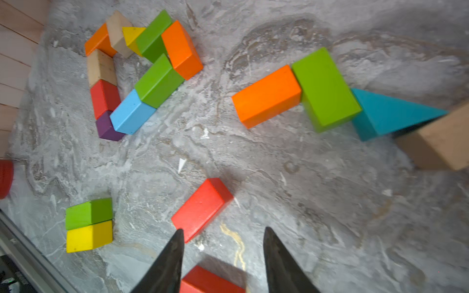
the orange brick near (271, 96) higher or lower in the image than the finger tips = Higher.
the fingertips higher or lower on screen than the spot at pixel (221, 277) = Higher.
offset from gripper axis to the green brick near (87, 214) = Left: 19.2 cm; down: 9.4 cm.
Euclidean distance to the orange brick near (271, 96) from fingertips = 11.7 cm.
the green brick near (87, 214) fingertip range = 23.6 cm.
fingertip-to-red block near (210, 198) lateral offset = Left: 1.5 cm.
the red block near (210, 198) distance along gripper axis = 5.9 cm.
